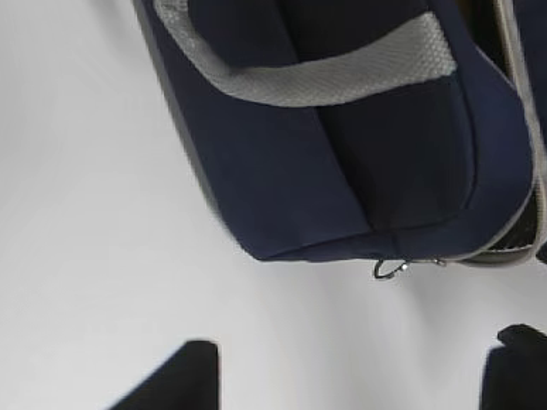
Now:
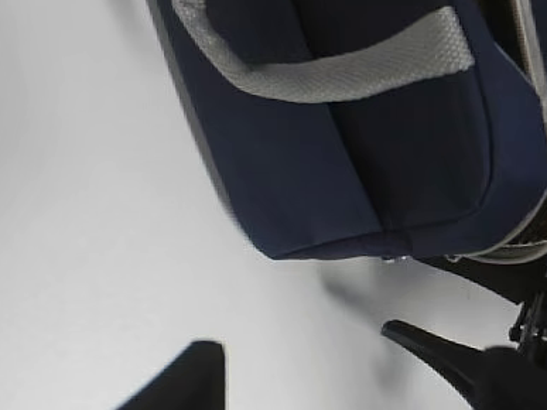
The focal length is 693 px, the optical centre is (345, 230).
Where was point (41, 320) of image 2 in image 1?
[27, 324]
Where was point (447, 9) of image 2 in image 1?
[428, 15]
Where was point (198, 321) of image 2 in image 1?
[192, 321]
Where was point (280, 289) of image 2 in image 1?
[270, 290]
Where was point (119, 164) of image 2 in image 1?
[105, 166]
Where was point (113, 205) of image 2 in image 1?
[99, 207]
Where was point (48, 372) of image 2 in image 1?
[35, 376]
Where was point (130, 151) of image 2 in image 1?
[116, 153]
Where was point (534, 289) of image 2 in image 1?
moved
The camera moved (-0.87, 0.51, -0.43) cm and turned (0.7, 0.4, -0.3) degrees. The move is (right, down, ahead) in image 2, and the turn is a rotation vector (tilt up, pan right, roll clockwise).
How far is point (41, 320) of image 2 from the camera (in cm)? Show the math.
Match in image 1: (27, 324)
Lens distortion: small
With the camera's turn undone = (27, 324) rotated by (-0.7, -0.4, 0.3) degrees = (20, 331)
Parallax in x = 20 − 41 = -21 px
Pixels from centre = 20 − 345 = -325 px
Depth = (focal length × move right − pixels from centre × move ahead) / parallax = (693 × (-0.87) − (-325) × (-0.43)) / (-21) = (-602.91 − 139.75) / (-21) = -742.66 / (-21) = 35.4 cm
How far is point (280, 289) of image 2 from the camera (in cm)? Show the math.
Match in image 1: (270, 290)
Lens distortion: small
With the camera's turn undone = (270, 290) rotated by (-0.7, -0.4, 0.3) degrees = (265, 298)
Parallax in x = 265 − 280 = -15 px
Pixels from centre = 265 − 345 = -80 px
Depth = (focal length × move right − pixels from centre × move ahead) / parallax = (693 × (-0.87) − (-80) × (-0.43)) / (-15) = (-602.91 − 34.4) / (-15) = -637.31 / (-15) = 42.5 cm
